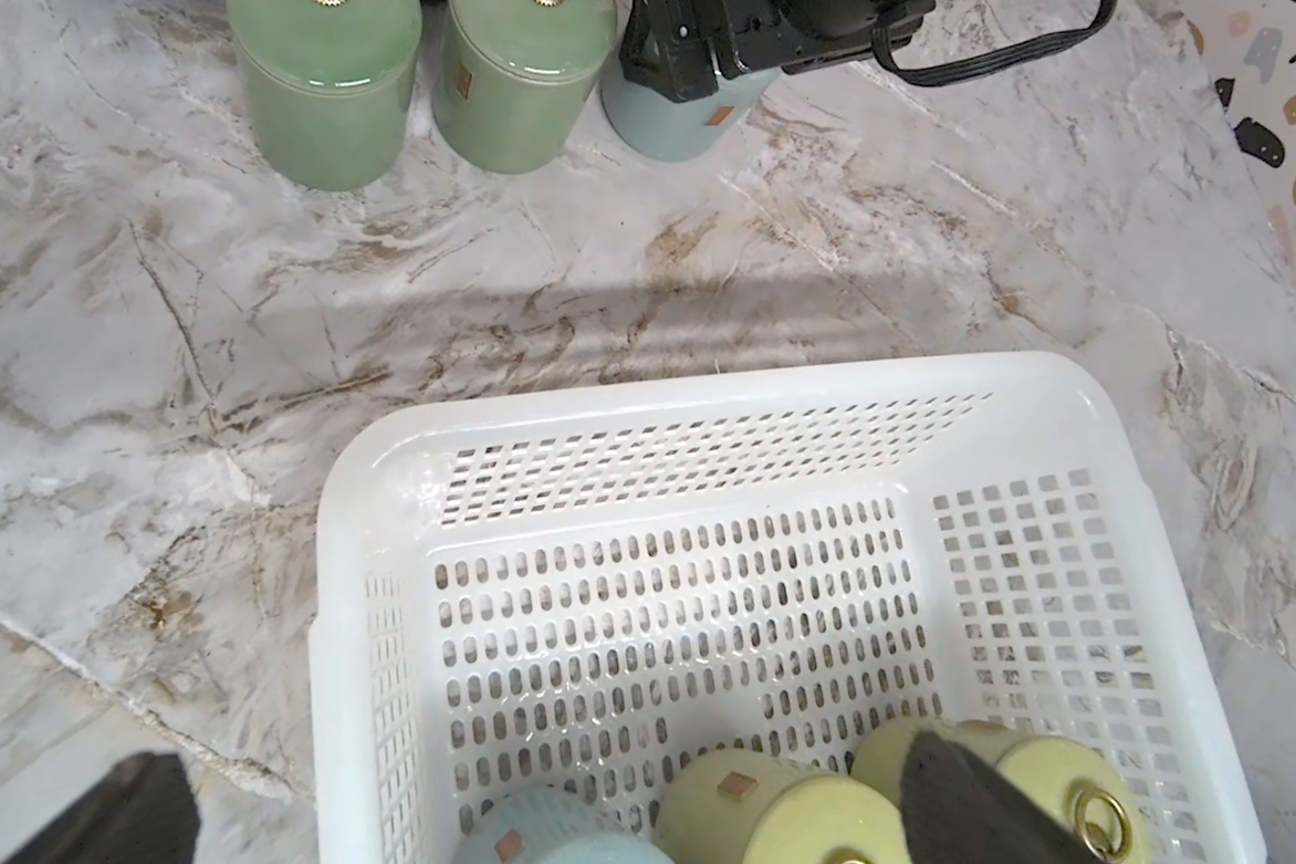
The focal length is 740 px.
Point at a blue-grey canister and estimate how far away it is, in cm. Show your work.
Position in the image: (660, 126)
Opposite edges: (605, 107), (747, 117)
Span in pixels = √((747 - 605)² + (117 - 107)²) = 142 px
Real span ≈ 7.9 cm
Distance from the camera = focal length · real span / span in pixels = 740 · 7.9 / 142 = 41.2 cm
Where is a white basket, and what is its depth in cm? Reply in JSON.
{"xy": [623, 578], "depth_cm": 36.2}
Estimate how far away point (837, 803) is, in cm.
26.9
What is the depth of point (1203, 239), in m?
0.540
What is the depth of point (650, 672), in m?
0.353
